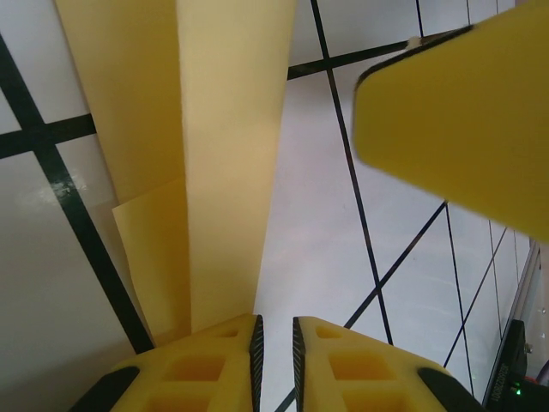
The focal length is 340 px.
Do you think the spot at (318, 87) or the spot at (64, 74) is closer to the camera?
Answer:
The spot at (64, 74)
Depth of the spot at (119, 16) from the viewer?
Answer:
7.0cm
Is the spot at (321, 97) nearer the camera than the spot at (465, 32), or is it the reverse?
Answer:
The spot at (465, 32)
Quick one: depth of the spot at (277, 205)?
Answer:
10.9cm
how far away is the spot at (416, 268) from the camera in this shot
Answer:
18.8cm
